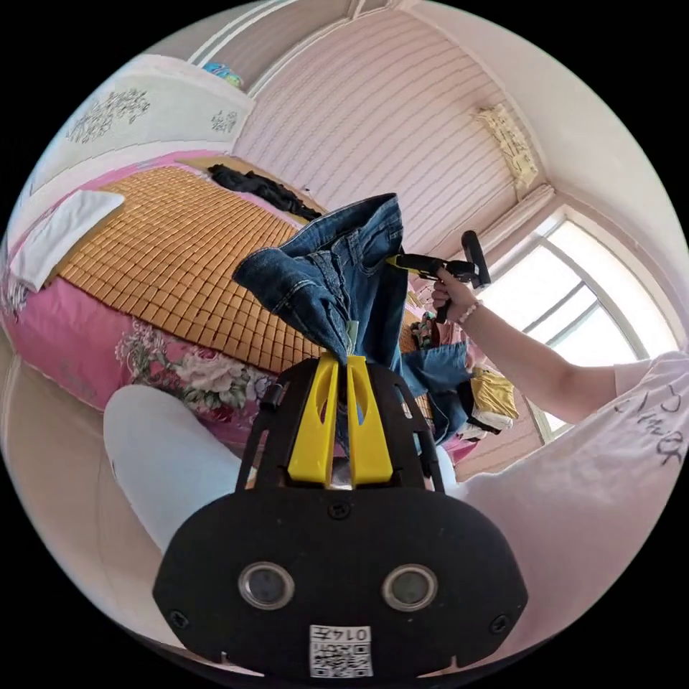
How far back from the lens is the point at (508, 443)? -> 58.3 inches.
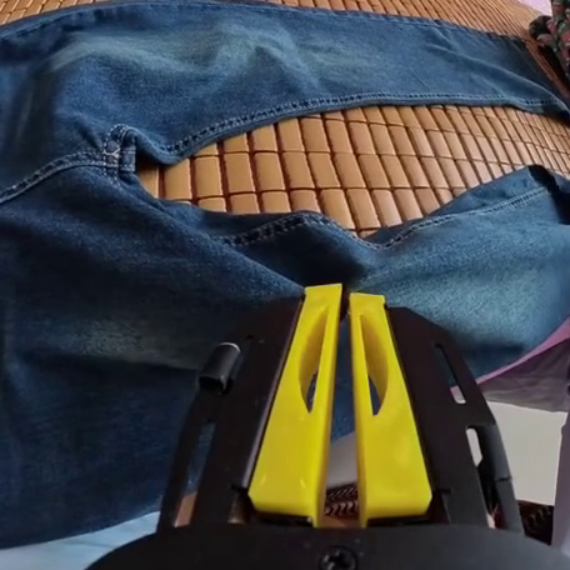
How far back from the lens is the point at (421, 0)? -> 21.9 inches.
